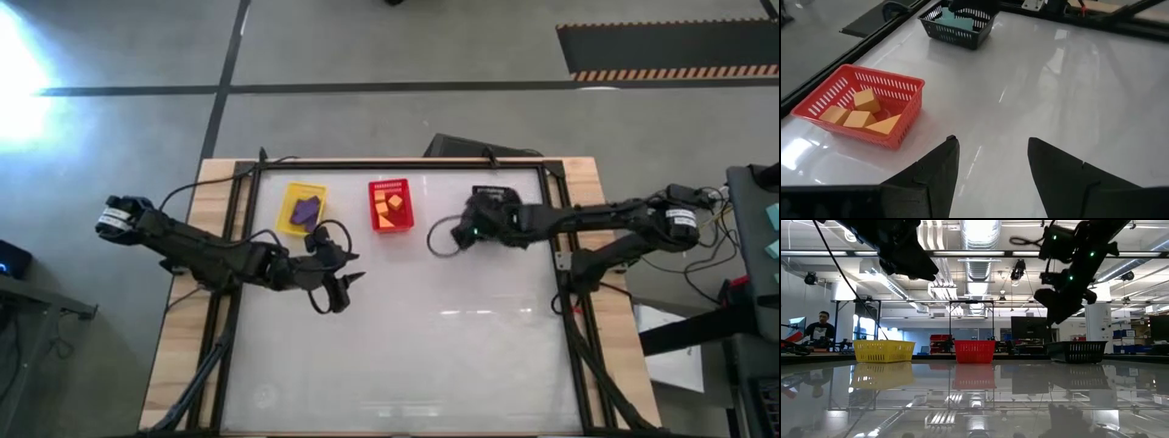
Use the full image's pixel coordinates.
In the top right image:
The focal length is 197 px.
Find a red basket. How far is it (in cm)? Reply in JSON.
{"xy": [902, 130], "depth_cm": 28.5}
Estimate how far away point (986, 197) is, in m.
0.253
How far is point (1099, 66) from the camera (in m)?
0.411
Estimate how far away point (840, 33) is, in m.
2.060
